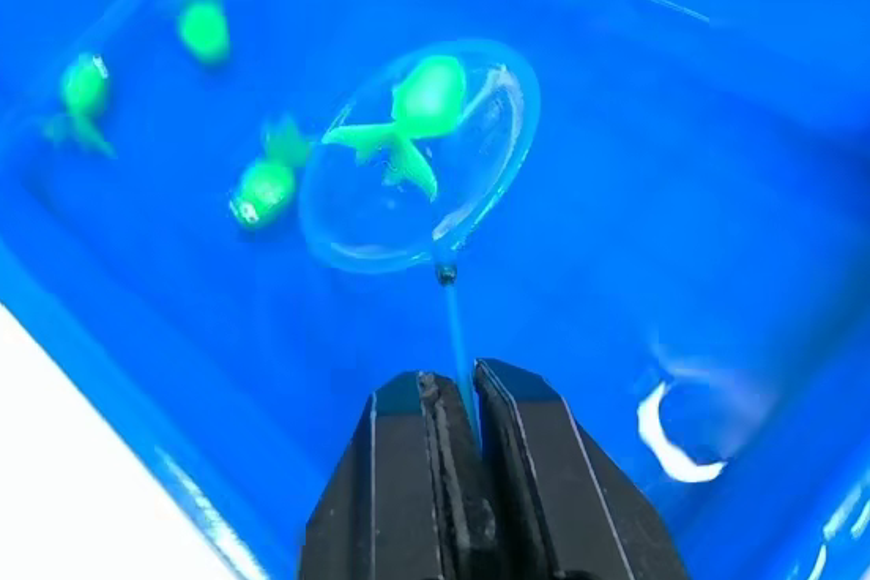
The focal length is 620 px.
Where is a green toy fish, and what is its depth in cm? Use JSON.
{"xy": [265, 191], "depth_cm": 19.8}
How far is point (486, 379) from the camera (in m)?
0.083
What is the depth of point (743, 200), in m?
0.179
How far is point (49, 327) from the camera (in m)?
0.145
